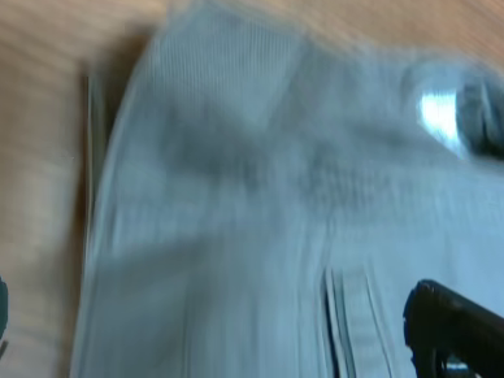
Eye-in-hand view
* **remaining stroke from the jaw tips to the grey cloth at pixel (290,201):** 8 centimeters
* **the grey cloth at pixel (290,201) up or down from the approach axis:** down
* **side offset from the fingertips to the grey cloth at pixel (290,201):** right by 4 centimeters
